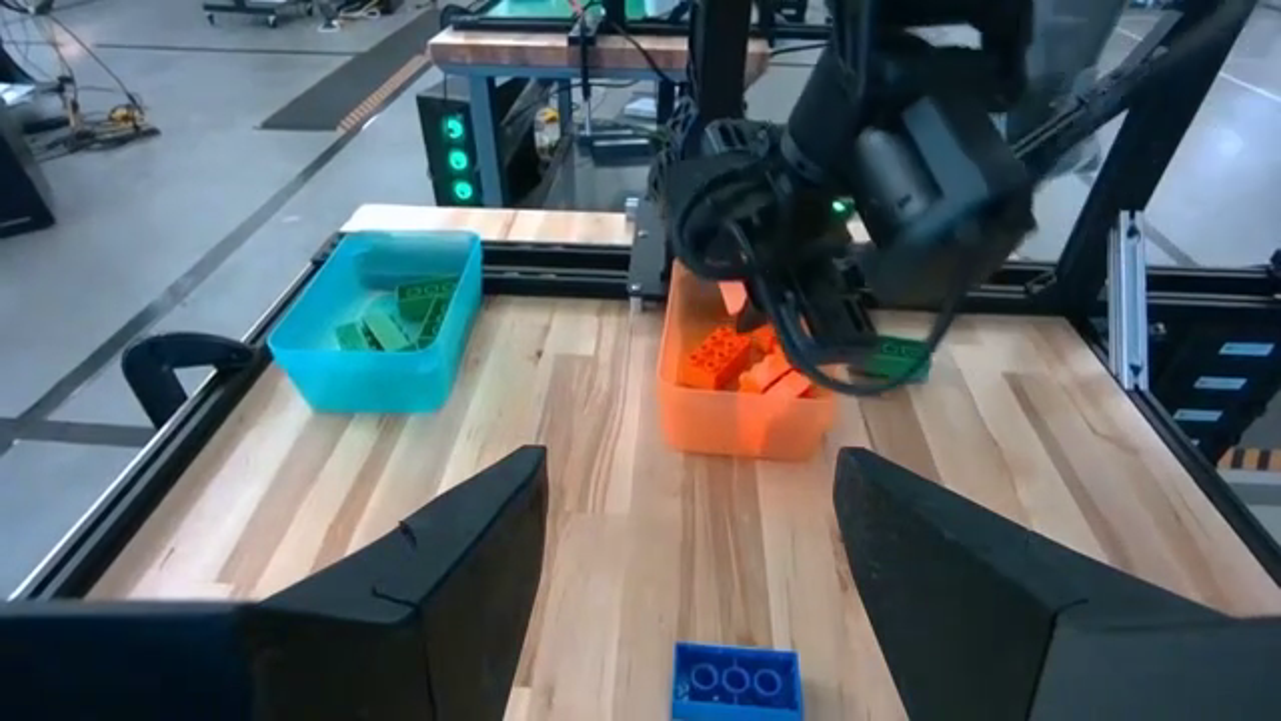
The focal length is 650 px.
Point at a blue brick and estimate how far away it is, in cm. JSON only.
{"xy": [735, 683], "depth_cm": 32.9}
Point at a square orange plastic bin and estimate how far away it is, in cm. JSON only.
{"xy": [717, 421], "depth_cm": 45.0}
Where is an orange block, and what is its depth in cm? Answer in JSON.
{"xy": [717, 359], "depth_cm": 51.8}
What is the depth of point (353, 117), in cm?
360.7
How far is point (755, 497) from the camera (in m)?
0.447
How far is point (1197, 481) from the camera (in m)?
0.460
